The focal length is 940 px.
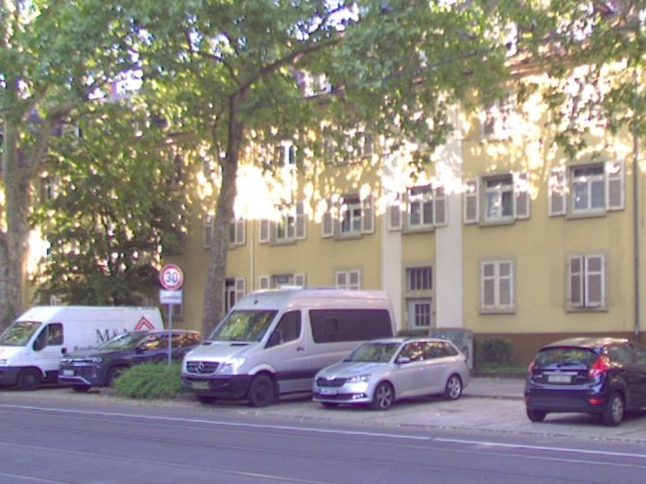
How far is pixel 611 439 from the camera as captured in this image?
14.1 meters

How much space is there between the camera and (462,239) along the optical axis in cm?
3290

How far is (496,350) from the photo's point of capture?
96.5ft

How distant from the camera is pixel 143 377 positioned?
22893 millimetres

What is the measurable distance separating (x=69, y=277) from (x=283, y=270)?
9028 mm

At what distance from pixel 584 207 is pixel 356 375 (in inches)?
556

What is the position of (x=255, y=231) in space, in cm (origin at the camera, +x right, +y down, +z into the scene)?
(-280, -37, 3988)

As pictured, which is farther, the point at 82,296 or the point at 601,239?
the point at 82,296

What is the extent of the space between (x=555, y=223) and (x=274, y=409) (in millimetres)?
13857

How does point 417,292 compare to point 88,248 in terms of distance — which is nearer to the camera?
point 417,292

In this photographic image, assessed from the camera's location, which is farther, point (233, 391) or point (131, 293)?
point (131, 293)

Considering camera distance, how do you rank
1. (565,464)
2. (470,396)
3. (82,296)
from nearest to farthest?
(565,464), (470,396), (82,296)

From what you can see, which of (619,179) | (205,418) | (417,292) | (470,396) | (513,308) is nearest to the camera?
(205,418)

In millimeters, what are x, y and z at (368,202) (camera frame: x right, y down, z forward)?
(1758, -1429, 35810)

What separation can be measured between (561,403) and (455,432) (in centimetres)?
193

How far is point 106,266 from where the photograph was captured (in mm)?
42180

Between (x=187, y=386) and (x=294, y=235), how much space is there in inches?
716

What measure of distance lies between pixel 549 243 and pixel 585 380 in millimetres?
15574

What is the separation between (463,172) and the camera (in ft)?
108

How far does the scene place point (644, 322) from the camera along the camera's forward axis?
28.1m

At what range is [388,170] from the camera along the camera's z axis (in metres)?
35.1

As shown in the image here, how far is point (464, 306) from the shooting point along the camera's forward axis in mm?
32577

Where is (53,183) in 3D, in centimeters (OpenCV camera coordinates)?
(-1411, -290, 5086)
